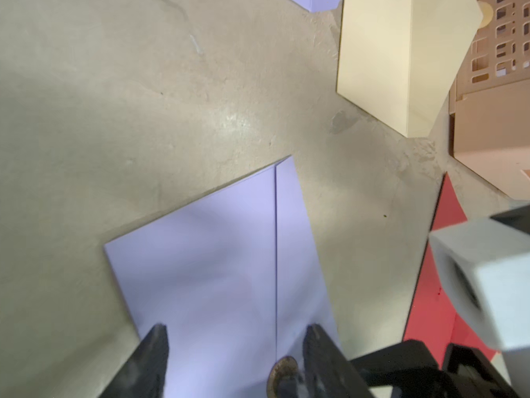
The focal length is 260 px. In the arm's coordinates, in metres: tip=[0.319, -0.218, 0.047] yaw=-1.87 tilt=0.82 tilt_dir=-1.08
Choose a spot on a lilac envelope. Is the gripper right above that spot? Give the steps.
Lilac envelope: pixel (219, 272)
Going straight down, the gripper lands at: (197, 310)
Gap right in the image ≈ 0.011 m
Gap up in the image ≈ 0.015 m
Image right, in the arm's axes = (cos(yaw), sin(yaw)) = (cos(-1.87), sin(-1.87)) = (-0.295, -0.956)
Image up, in the arm's axes = (-sin(yaw), cos(yaw)) = (0.956, -0.295)
Move = gap right × image right + gap up × image up = 0.011 × (-0.295, -0.956) + 0.015 × (0.956, -0.295) = (0.011, -0.015) m
Target = tip + move = (0.319, -0.218) + (0.011, -0.015) = (0.330, -0.233) m
Length of the move = √(0.011² + (-0.015)²) = 0.019 m
Lined up (within 0.02 m)? 0.019 < 0.02, so yes
